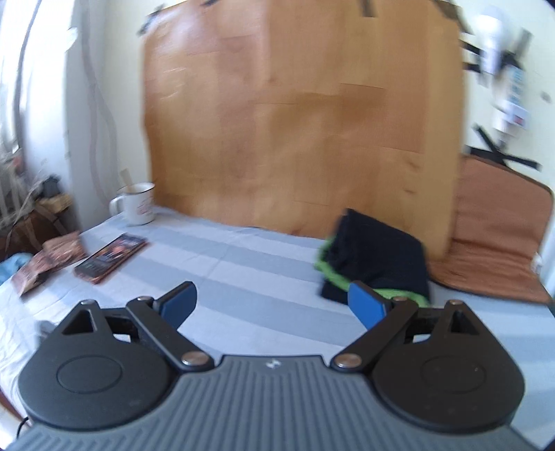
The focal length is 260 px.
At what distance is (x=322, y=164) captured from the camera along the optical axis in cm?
51.0

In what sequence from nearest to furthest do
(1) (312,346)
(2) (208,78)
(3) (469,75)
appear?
(1) (312,346) < (3) (469,75) < (2) (208,78)

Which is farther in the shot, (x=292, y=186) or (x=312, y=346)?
(x=292, y=186)

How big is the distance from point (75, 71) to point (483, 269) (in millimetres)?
1151

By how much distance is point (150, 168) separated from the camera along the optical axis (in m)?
0.65

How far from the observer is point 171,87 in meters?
0.52

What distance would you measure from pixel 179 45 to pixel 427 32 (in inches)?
21.27

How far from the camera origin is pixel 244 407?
0.137 ft

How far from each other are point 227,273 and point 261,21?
1.641 ft

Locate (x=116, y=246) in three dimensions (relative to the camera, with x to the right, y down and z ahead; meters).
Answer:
(-0.315, 0.043, 0.455)

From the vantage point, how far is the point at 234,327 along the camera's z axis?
1.032 feet

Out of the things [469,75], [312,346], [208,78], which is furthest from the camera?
[208,78]

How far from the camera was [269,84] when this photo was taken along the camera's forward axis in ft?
1.53

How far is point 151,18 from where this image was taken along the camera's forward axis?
458 mm

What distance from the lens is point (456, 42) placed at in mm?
314

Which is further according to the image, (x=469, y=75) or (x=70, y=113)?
(x=70, y=113)

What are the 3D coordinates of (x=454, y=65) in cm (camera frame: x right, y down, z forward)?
(35.6, -31.1, 33.6)

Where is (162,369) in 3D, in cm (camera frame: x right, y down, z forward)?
(-2.6, 3.4, 5.1)

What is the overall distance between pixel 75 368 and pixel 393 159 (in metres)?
0.53

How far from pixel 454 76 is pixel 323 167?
0.34 m

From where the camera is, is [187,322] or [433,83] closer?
[187,322]

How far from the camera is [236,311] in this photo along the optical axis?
342 millimetres

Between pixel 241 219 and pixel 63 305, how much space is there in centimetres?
43.0
